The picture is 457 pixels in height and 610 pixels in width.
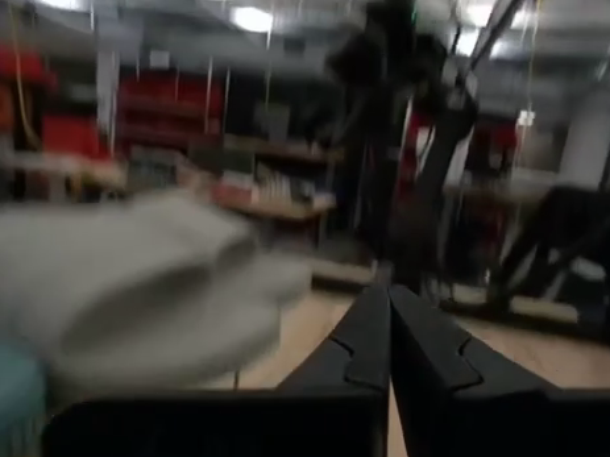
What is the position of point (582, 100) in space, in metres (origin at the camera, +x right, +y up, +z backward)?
(2.775, 1.279, -3.981)

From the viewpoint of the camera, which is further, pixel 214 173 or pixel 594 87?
pixel 594 87

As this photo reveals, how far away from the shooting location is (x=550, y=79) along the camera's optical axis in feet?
13.179

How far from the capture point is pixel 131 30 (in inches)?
196.81

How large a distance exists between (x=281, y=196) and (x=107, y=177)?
95.3 cm

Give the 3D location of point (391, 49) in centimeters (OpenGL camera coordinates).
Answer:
(10.7, 22.0, -51.5)

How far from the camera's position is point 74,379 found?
0.580 feet

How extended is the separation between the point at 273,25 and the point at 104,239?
16.931 ft

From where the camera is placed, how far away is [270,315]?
0.228 meters

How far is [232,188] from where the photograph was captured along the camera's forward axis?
239.3cm

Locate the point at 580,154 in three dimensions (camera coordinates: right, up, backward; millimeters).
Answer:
(2809, 755, -4071)

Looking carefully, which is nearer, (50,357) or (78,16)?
(50,357)

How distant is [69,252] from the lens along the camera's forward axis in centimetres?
20.9

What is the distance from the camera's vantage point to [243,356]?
7.85 inches

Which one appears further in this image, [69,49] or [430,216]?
[69,49]

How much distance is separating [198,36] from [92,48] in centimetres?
115.1

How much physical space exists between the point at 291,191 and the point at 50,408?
7.367 ft

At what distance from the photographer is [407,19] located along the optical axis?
0.498 meters

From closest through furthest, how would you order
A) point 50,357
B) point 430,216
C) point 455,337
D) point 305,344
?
point 455,337
point 50,357
point 305,344
point 430,216

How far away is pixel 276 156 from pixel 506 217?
2758mm

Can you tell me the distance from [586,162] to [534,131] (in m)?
0.637

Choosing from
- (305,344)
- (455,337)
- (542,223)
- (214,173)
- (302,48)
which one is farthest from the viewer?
(302,48)

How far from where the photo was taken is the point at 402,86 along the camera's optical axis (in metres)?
0.469
